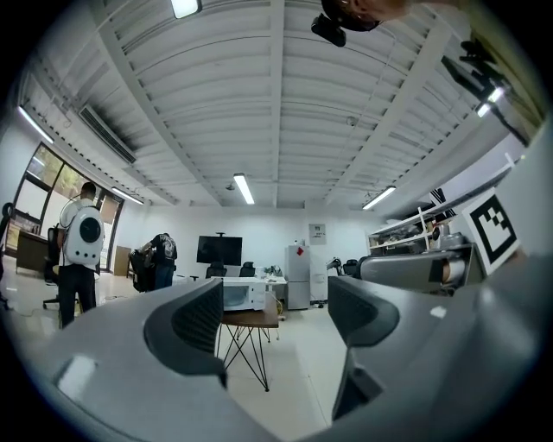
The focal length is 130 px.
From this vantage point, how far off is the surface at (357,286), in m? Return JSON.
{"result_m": 0.067}
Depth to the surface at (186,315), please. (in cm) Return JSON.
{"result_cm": 4.7}
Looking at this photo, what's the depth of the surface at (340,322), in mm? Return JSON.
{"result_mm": 68}
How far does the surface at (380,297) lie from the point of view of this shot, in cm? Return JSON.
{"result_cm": 4.9}
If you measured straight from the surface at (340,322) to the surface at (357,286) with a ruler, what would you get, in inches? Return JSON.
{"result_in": 1.2}
